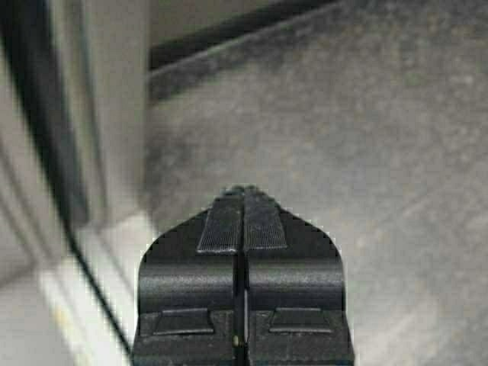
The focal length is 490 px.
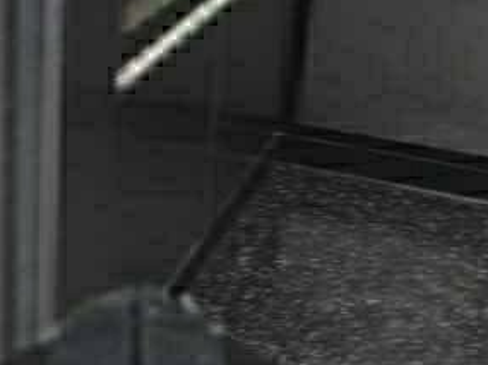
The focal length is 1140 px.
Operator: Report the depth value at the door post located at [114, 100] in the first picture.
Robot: ~62.7 cm.
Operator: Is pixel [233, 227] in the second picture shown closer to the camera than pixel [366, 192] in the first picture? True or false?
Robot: False.
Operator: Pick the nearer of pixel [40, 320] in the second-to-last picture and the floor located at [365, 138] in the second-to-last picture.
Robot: Pixel [40, 320] in the second-to-last picture.
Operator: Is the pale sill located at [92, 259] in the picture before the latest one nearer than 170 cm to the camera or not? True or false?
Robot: True.
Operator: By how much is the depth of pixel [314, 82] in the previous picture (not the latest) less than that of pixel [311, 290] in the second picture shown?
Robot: 68.9 cm.
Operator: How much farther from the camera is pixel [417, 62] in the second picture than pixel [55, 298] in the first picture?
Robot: 130.3 cm.
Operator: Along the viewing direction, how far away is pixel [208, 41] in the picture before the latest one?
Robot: ~111.6 cm.
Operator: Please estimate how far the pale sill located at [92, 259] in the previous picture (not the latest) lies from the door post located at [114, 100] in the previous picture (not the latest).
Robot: ~32.6 cm.
